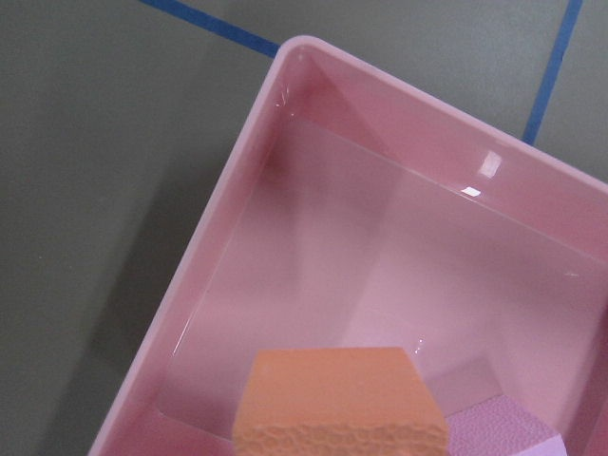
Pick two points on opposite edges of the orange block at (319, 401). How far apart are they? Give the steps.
Real span: about 5.2 cm
Edges: (241, 401), (433, 401)
Span in the image = 433 - 241 = 192 px
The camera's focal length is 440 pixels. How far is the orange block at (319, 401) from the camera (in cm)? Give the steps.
Depth = focal length * real span / span in the image = 440 * 5.2 / 192 = 11.9 cm
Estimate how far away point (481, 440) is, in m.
0.29
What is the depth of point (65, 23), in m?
0.30
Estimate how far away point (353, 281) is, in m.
0.32
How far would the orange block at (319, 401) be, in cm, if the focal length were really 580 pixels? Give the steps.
Depth = focal length * real span / span in the image = 580 * 5.2 / 192 = 15.7 cm
